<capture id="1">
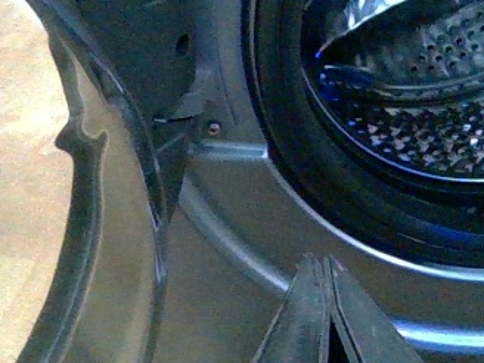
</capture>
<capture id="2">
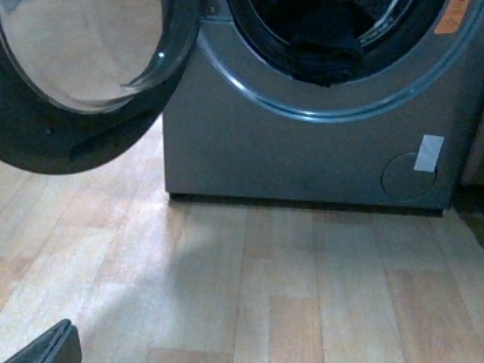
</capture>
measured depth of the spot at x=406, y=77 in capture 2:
1.052 m
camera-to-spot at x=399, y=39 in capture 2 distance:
1.025 m
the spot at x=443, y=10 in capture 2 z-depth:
0.987 m
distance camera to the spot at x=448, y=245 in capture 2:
1.124 m
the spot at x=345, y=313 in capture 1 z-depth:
0.082 m
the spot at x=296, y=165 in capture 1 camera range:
0.402 m
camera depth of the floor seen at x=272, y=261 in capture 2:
1.026 m
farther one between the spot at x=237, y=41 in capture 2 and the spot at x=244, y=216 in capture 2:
the spot at x=244, y=216 in capture 2
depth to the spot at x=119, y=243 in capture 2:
1.037 m
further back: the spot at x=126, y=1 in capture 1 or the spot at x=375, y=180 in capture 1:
the spot at x=375, y=180 in capture 1
